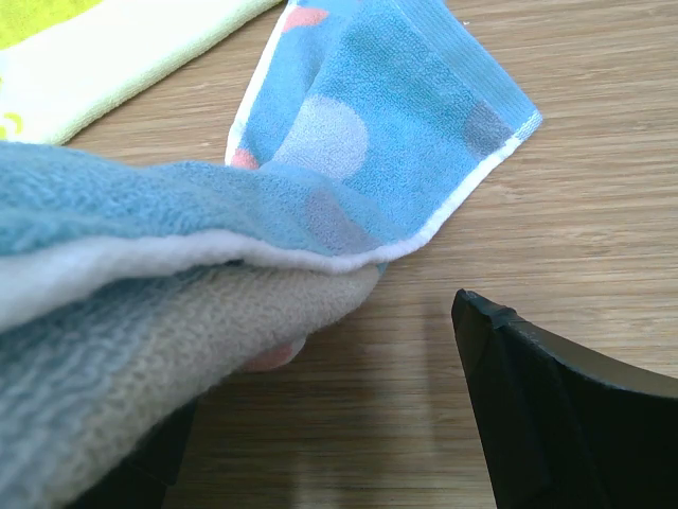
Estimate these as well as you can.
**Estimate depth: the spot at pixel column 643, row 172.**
The camera's distance to the spot at pixel column 643, row 172 comes out to 19.1 centimeters.

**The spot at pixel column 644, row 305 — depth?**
In this image, the depth of the spot at pixel column 644, row 305 is roughly 17.0 centimeters.

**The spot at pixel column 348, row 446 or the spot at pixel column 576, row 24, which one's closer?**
Between the spot at pixel column 348, row 446 and the spot at pixel column 576, row 24, the nearer to the camera turns out to be the spot at pixel column 348, row 446.

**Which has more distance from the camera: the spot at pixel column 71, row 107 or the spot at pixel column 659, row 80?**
As for the spot at pixel column 659, row 80 and the spot at pixel column 71, row 107, the farther away is the spot at pixel column 71, row 107.

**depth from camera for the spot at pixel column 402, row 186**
The image puts the spot at pixel column 402, row 186 at a depth of 19.5 centimeters.

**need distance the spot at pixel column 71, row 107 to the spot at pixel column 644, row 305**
Straight-line distance, the spot at pixel column 71, row 107 to the spot at pixel column 644, row 305: 31.3 centimeters.

